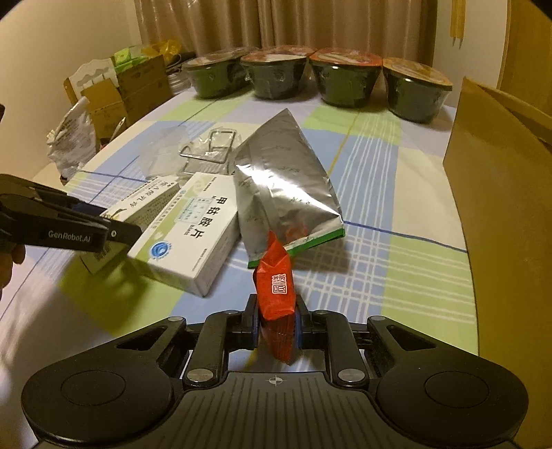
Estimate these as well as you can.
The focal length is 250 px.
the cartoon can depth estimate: No cartoon can in view.
depth to the red packet: 12.3 cm.
